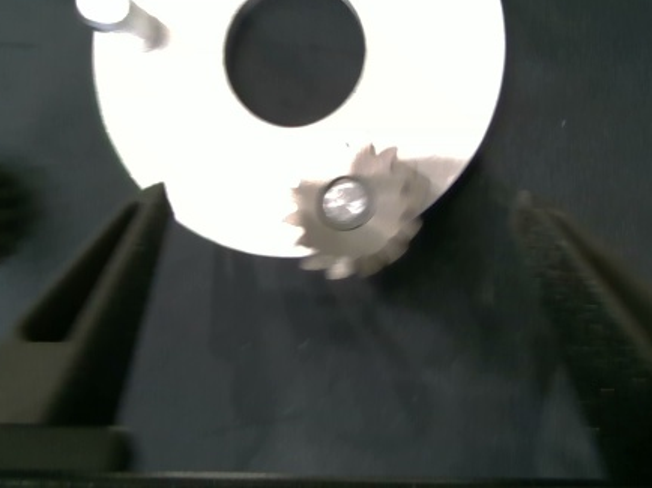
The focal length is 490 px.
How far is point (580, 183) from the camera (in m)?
0.163
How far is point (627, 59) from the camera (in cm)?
16.0
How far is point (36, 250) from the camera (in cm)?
18.5
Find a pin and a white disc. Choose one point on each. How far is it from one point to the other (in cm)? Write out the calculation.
Pin: at (346, 201), depth ≈ 13.5 cm
White disc: at (452, 83), depth ≈ 15.9 cm
Gap across the image ≈ 5.4 cm
Depth gap = 15.9 - 13.5 = 2.4 cm
Total distance = sqrt(gap across the image^2 + depth gap^2) = sqrt(5.4^2 + 2.4^2) = 5.9 cm
